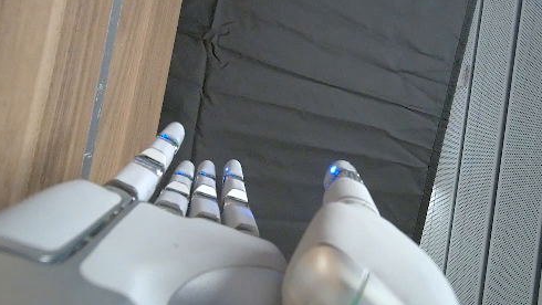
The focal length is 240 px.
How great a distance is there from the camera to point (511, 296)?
3.842ft

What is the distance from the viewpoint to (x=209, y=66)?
606mm

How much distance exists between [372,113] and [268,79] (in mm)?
335

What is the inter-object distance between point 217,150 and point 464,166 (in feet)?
4.952

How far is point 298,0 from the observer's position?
26.99 inches

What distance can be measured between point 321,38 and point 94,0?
2.019 feet

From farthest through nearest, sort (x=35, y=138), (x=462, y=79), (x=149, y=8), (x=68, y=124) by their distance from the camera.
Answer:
(x=462, y=79)
(x=149, y=8)
(x=68, y=124)
(x=35, y=138)

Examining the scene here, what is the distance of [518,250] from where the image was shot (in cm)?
118.3

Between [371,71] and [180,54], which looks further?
[371,71]

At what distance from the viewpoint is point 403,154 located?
0.801m

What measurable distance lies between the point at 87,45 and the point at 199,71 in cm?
41.2

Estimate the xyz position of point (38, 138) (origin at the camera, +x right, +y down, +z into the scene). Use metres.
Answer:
(-0.161, -0.009, 0.158)

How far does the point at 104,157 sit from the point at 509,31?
1901 millimetres

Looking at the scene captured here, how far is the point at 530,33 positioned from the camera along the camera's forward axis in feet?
4.269

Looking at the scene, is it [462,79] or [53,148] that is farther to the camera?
[462,79]

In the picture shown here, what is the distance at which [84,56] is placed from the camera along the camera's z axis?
0.642ft

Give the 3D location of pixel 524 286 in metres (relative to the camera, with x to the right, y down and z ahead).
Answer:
(1.098, 0.542, 1.137)

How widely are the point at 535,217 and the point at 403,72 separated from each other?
97.3 cm

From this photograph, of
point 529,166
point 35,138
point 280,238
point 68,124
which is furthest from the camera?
point 529,166

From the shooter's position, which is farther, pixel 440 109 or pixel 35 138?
pixel 440 109

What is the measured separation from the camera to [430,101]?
0.814 m

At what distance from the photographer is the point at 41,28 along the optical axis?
146mm

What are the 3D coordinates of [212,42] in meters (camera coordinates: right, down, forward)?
(-0.147, -0.253, 0.608)
